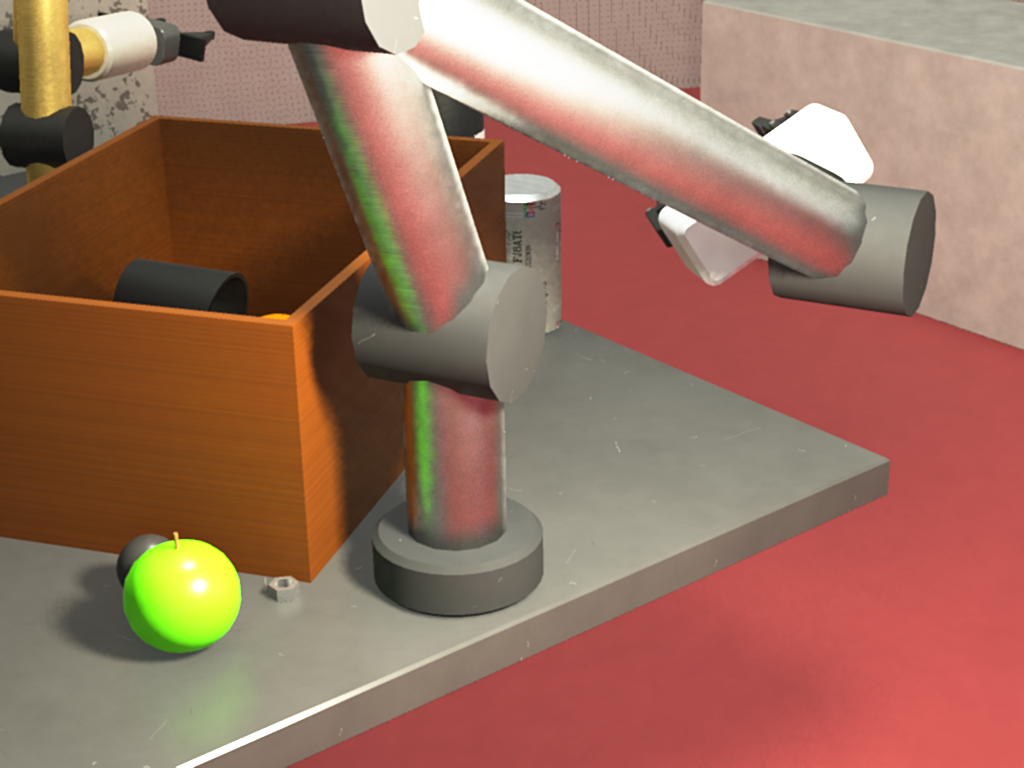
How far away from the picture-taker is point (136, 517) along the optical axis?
1.125 meters

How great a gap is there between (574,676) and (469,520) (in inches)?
46.28

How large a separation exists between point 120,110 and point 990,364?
1676 mm

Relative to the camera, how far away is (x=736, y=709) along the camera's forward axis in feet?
6.976

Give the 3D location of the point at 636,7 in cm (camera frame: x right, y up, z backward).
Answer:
(32.5, 98.2, -468.3)

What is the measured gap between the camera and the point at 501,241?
140.6 centimetres

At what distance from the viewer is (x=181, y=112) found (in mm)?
4461

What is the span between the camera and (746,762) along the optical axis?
2030 millimetres

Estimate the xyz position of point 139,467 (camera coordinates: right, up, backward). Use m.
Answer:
(-0.230, -0.052, -1.109)

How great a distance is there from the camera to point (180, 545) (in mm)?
1023

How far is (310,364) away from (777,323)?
2.264 meters

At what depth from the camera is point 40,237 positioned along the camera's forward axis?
1.309 m

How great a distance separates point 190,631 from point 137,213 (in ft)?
1.743

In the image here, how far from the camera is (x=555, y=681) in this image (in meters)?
2.188

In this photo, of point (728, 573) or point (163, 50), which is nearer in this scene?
point (163, 50)

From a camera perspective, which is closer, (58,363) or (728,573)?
(58,363)

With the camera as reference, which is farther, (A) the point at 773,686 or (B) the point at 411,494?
(A) the point at 773,686
